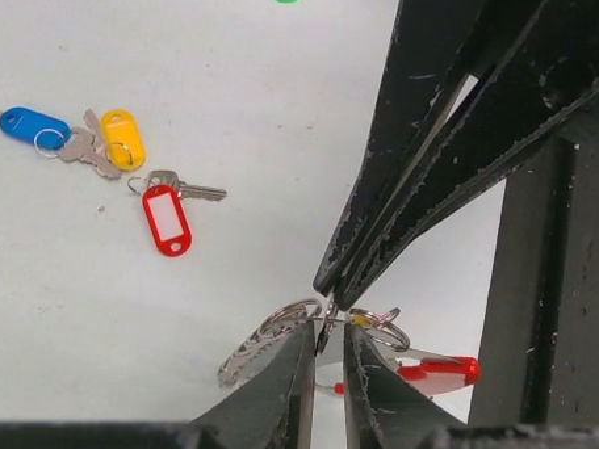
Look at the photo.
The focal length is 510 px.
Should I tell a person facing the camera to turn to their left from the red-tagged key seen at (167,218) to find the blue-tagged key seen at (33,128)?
no

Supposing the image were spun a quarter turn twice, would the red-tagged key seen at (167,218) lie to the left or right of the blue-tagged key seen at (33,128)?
left

